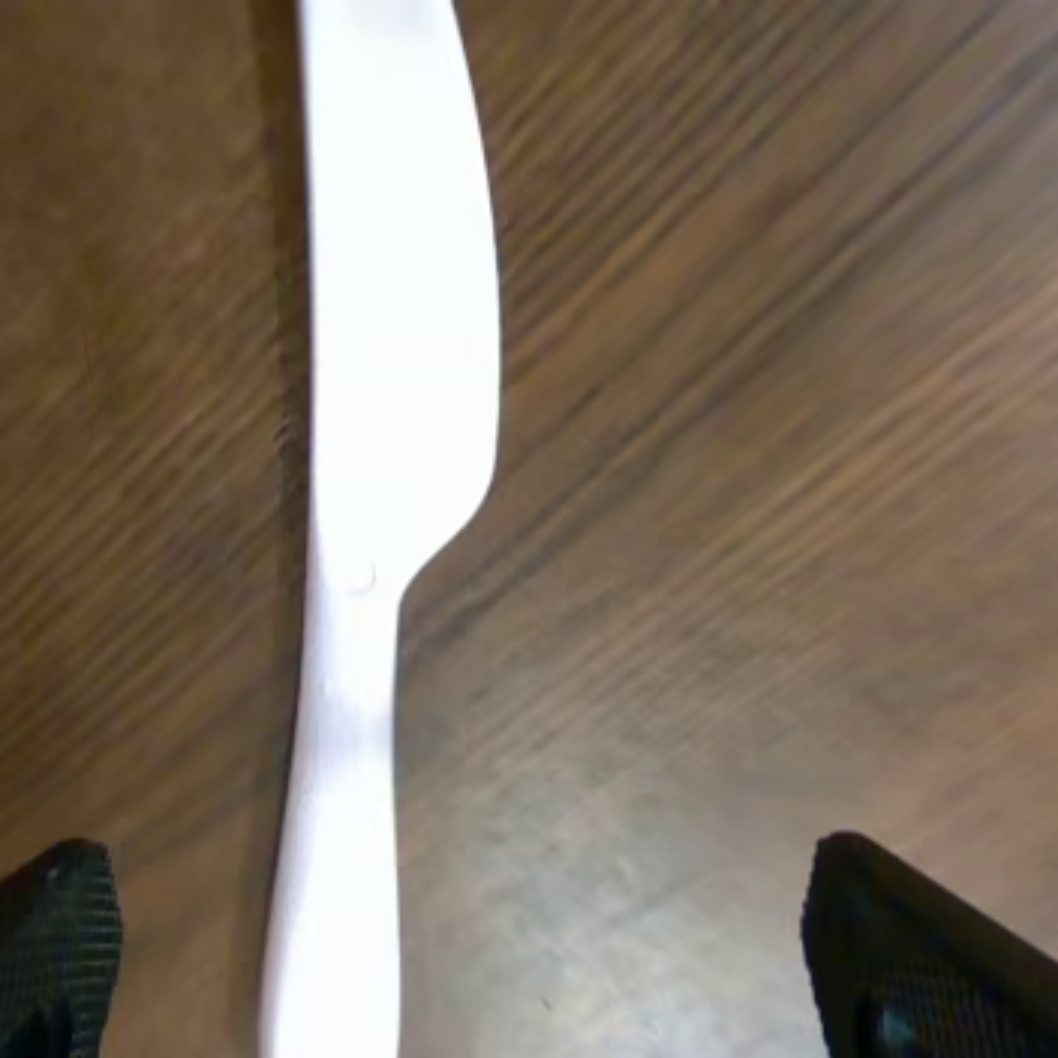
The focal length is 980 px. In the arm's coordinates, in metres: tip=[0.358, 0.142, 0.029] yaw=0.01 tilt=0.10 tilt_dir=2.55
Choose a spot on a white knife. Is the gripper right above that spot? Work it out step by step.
White knife: at (395, 160)
Where the gripper would land: (485, 681)
Error right in the image ~ -0.010 m
Error up in the image ~ 0.065 m
Image right, in the arm's axes = (cos(yaw), sin(yaw)) = (cos(0.01), sin(0.01)) = (1.000, 0.010)
Image up, in the arm's axes = (-sin(yaw), cos(yaw)) = (-0.010, 1.000)
Move = error right * image right + error up * image up = -0.010 * (1.000, 0.010) + 0.065 * (-0.010, 1.000) = (-0.011, 0.065) m
New position = tip + move = (0.358, 0.142) + (-0.011, 0.065) = (0.347, 0.207) m
Length of the move = sqrt((-0.011)**2 + 0.065**2) = 0.066 m
Lined up (within 0.02 m)? 0.066 >= 0.02, so no
